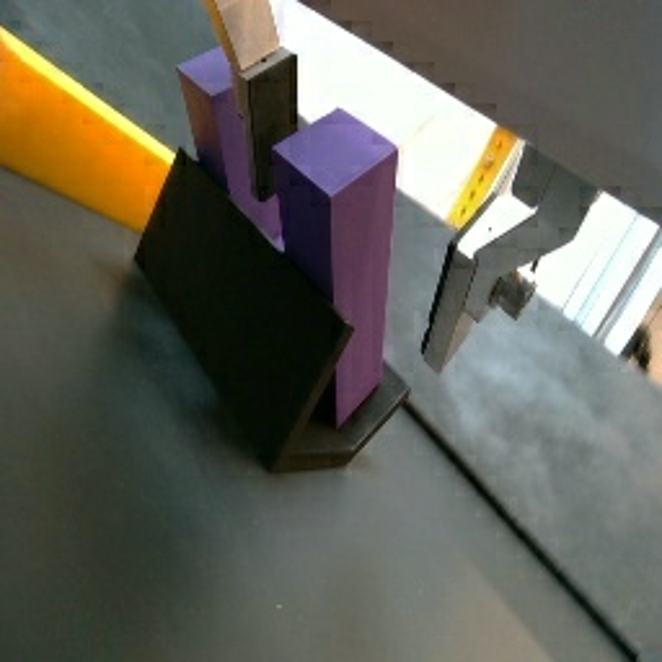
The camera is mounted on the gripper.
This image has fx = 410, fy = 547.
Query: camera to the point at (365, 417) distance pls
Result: roughly 199 millimeters
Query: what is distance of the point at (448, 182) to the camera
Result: roughly 616 millimeters
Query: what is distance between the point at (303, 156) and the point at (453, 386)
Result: roughly 280 millimeters
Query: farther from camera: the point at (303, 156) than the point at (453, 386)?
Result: no
